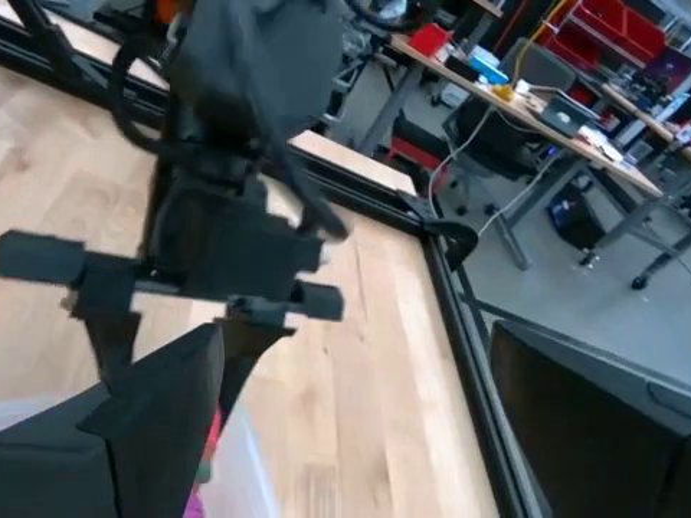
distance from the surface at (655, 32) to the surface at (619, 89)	0.7m.
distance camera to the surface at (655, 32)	3.8m.
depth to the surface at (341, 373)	0.4m.
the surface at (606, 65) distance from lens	3.9m.
